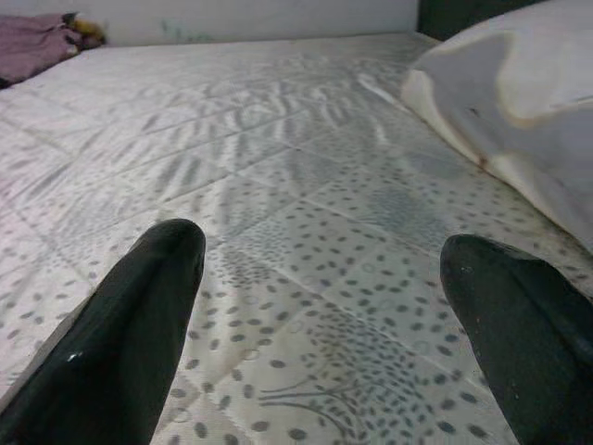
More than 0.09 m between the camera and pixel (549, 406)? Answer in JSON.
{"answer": false}
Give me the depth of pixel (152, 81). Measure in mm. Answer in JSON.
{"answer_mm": 836}
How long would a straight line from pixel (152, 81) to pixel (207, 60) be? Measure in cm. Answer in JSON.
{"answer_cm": 23.0}
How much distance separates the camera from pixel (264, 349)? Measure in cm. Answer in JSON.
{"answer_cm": 23.5}
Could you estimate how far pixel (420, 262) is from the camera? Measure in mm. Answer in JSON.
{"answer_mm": 303}
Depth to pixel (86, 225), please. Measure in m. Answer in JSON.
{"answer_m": 0.353}
